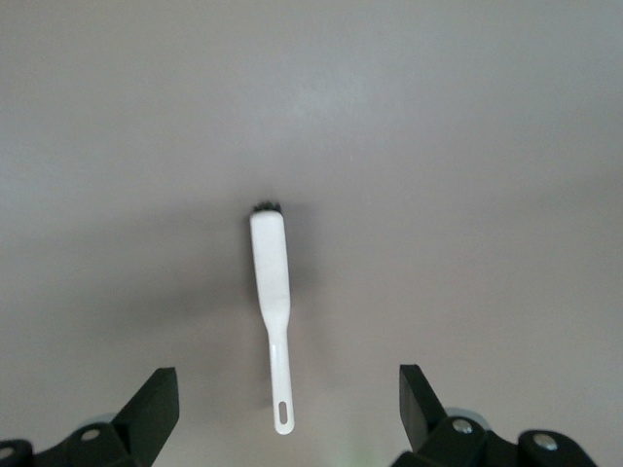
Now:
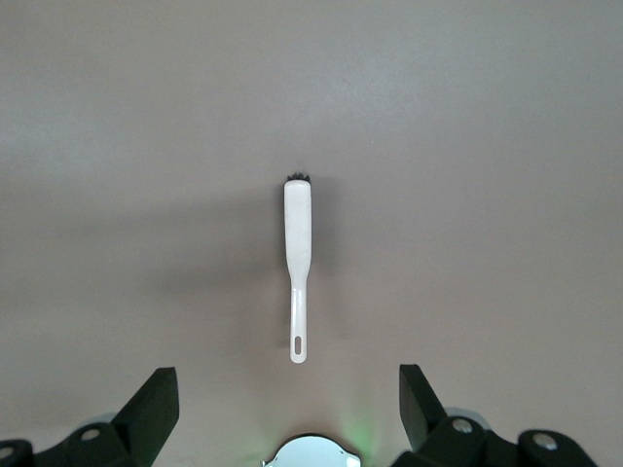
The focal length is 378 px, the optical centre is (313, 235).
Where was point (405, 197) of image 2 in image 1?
[394, 220]
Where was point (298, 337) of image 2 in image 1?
[282, 402]
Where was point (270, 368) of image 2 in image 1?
[249, 434]
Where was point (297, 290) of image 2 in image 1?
[276, 345]
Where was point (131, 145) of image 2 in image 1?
[52, 181]
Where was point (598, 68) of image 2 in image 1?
[594, 61]
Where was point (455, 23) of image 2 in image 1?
[436, 16]
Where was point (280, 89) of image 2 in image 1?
[236, 101]
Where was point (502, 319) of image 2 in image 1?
[510, 347]
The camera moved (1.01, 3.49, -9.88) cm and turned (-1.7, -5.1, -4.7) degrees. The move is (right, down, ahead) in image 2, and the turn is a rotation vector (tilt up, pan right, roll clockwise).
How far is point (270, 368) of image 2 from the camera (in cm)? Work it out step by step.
In image 1: (249, 434)
Lens distortion: small
With the camera's turn undone = (249, 434) rotated by (1.7, 5.1, 4.7) degrees = (269, 413)
Parallax in y = 413 - 368 = 45 px
Pixels from centre = 413 - 235 = 178 px
Depth = (focal length · move down - pixels from centre · move ahead) / parallax = (378 · 3.49 - 178 · (-9.88)) / 45 = (1319.22 - (-1758.64)) / 45 = 3077.86 / 45 = 68.4 cm
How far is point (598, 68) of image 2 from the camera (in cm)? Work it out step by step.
In image 1: (594, 61)
Lens distortion: small
With the camera's turn undone = (594, 61) rotated by (1.7, 5.1, 4.7) degrees = (670, 60)
Parallax in x = 670 - 598 = 72 px
Pixels from centre = 670 - 313 = 357 px
Depth = (focal length · move right - pixels from centre · move ahead) / parallax = (378 · 1.01 - 357 · (-9.88)) / 72 = (381.78 - (-3527.16)) / 72 = 3908.94 / 72 = 54.3 cm
